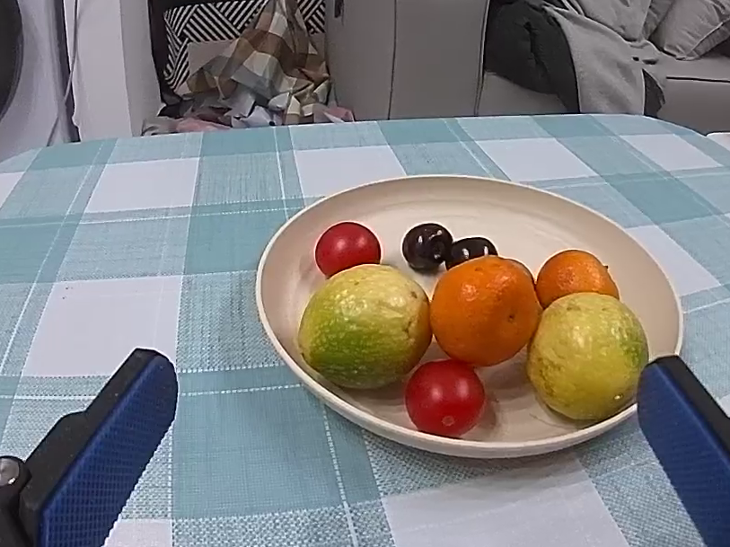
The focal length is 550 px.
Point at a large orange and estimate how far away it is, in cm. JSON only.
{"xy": [482, 303], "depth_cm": 18.5}
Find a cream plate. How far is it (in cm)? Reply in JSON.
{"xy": [532, 225], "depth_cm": 31.7}
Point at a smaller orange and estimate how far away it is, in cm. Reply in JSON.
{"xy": [572, 269], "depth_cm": 23.1}
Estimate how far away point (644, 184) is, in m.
0.403
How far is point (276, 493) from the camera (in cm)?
16.8
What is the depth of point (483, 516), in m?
0.165
